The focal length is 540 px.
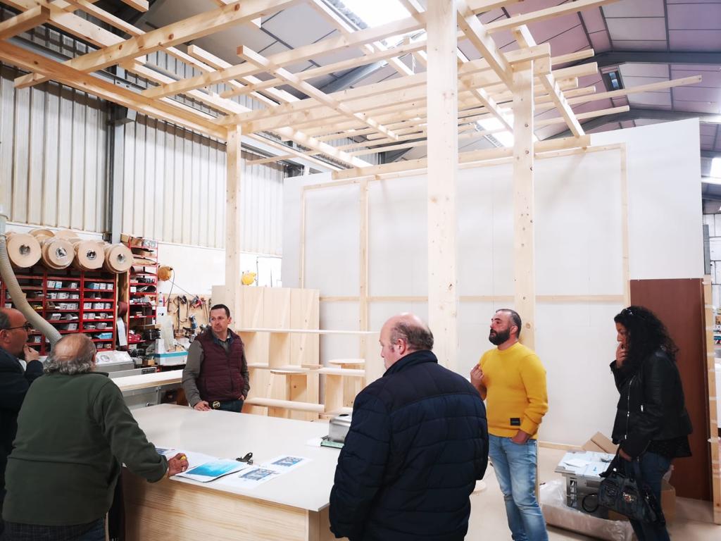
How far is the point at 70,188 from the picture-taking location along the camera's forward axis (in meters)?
8.86

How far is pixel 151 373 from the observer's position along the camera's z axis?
5797 mm

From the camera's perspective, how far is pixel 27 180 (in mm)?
8273

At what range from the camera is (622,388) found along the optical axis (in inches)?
145

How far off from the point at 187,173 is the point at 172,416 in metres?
7.78

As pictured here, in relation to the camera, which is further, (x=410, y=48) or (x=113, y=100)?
(x=113, y=100)

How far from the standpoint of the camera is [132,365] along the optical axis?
5957 mm

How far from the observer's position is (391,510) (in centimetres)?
205

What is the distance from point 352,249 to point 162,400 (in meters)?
3.99

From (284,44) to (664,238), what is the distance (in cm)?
746

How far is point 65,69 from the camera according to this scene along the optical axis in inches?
189

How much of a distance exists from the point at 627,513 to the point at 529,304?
1.67 meters

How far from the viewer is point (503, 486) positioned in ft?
12.4

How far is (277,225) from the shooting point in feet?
44.3

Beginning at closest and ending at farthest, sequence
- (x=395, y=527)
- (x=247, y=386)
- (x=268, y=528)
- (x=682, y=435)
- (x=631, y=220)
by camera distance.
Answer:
(x=395, y=527), (x=268, y=528), (x=682, y=435), (x=247, y=386), (x=631, y=220)

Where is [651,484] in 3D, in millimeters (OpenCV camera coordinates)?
(1885, 1384, 3477)

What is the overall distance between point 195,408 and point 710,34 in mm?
9361

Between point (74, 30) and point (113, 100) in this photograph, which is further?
point (113, 100)

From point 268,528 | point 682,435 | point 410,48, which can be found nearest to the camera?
point 268,528

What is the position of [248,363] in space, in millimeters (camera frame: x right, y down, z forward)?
(-1232, 1022, 5926)

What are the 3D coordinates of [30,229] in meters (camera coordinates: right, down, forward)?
(-5.02, -0.62, 8.17)

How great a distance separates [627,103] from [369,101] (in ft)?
33.7

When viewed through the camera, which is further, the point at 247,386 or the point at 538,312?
the point at 538,312
